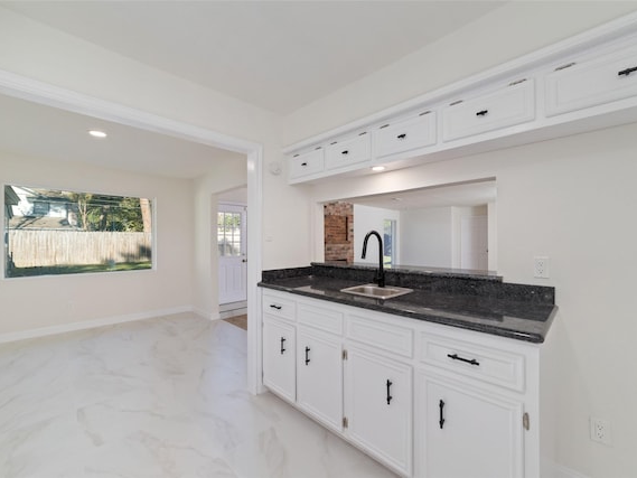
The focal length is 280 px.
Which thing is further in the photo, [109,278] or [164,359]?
[109,278]

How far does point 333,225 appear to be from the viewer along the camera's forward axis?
15.7 feet

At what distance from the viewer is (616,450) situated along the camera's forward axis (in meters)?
1.35

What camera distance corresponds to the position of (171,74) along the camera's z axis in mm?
2089

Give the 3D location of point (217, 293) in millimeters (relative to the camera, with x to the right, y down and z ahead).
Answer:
(-1722, 939, 4868)

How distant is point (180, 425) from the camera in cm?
204

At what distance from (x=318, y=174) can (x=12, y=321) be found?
4.58m

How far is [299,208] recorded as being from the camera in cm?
287

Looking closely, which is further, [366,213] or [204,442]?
[366,213]

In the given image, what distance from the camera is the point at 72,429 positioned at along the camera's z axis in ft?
6.61

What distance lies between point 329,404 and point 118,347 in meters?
3.06

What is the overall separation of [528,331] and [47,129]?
429 cm

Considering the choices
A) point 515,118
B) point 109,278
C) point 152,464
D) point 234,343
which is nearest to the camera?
point 515,118

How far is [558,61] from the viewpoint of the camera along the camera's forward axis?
4.32 ft

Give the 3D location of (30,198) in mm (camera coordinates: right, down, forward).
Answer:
(-3983, -559, 3944)

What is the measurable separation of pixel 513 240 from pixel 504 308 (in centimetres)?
45

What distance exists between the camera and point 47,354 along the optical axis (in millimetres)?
3327

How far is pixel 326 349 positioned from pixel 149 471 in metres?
1.21

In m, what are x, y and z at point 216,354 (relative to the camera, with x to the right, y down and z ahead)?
(-1.19, 1.35, 3.32)

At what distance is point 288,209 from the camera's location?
9.08 feet

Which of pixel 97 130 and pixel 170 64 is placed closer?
pixel 170 64

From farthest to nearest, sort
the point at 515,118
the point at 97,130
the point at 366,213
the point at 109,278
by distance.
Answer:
the point at 366,213 > the point at 109,278 > the point at 97,130 > the point at 515,118

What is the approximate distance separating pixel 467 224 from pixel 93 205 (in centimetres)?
659
